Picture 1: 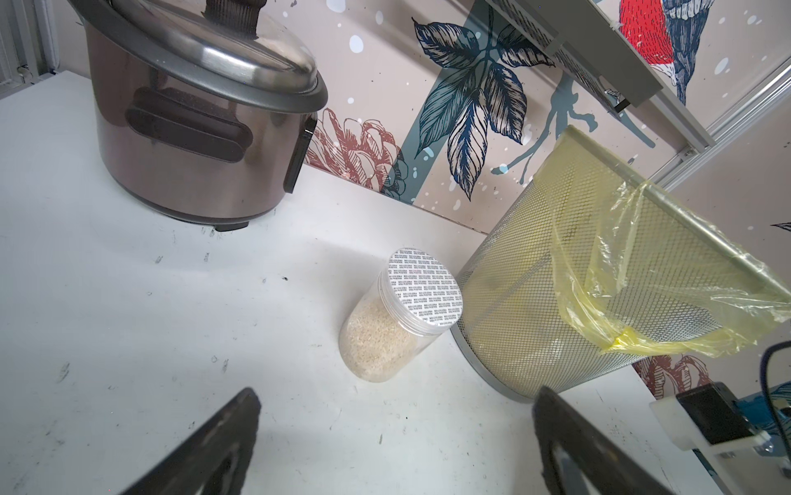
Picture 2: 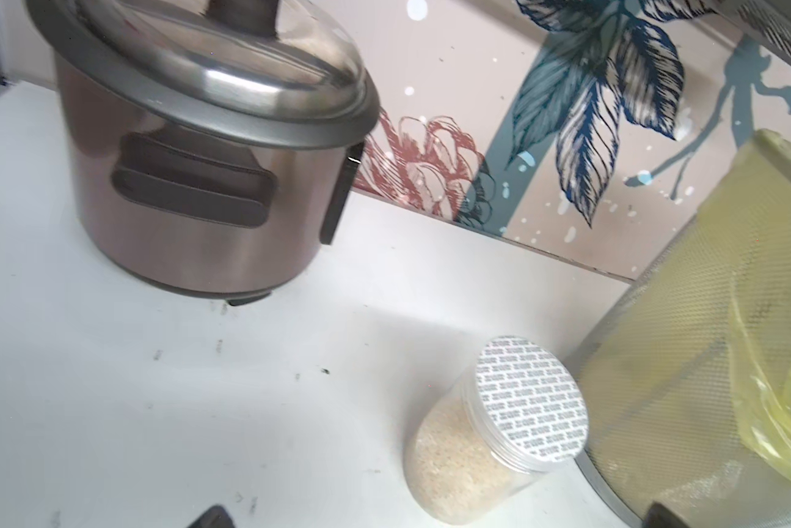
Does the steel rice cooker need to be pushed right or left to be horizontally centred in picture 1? right
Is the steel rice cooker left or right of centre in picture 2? left
